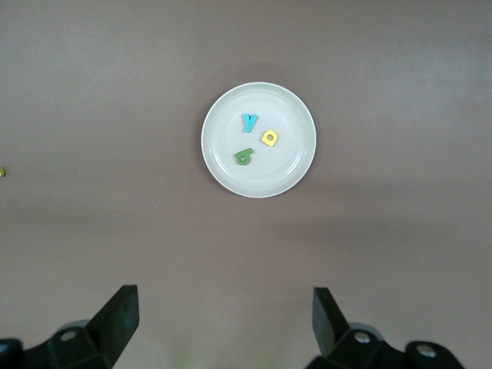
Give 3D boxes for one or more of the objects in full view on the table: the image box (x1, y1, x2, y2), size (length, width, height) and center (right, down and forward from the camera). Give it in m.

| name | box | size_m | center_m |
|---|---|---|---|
| white plate | [201, 82, 316, 198] | [0.194, 0.193, 0.018] | [0.022, -0.075, 0.528] |

